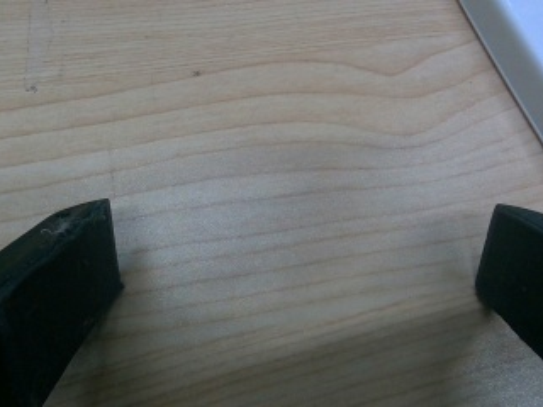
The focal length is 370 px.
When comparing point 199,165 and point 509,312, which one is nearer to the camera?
point 509,312

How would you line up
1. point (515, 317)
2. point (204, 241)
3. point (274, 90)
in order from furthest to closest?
point (274, 90) > point (204, 241) > point (515, 317)

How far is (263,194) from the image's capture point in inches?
4.20

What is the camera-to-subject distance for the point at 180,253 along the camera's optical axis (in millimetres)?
99

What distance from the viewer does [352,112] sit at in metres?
0.12

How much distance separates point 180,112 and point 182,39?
3.3 centimetres

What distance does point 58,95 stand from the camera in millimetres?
120

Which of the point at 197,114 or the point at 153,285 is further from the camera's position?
the point at 197,114

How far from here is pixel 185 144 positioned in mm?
113

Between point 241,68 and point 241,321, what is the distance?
83 millimetres

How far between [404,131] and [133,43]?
99mm

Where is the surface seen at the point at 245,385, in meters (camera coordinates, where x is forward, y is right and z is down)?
(0.086, -0.006, 0.043)

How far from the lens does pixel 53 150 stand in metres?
0.11

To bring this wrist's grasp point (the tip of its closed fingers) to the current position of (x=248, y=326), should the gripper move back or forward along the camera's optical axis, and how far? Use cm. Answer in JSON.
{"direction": "back", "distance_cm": 2.2}

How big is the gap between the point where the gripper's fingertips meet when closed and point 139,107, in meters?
0.06

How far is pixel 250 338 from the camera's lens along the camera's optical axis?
0.297ft

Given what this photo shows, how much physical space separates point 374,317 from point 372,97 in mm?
70

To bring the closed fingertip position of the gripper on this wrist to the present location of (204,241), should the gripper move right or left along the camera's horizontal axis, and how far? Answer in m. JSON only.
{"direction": "left", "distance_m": 0.025}

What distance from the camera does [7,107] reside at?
0.12m

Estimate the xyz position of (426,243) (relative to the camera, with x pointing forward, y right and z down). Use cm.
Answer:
(10.2, 4.3, 1.1)

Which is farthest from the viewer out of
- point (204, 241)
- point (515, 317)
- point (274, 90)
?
point (274, 90)

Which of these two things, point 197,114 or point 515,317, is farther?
point 197,114

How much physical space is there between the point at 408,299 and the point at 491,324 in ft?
0.07

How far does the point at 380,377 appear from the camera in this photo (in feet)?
0.29

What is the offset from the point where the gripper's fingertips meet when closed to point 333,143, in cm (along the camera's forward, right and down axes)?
(0.1, 1.2, -2.6)

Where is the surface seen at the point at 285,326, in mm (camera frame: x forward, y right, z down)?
(92, 4, 31)
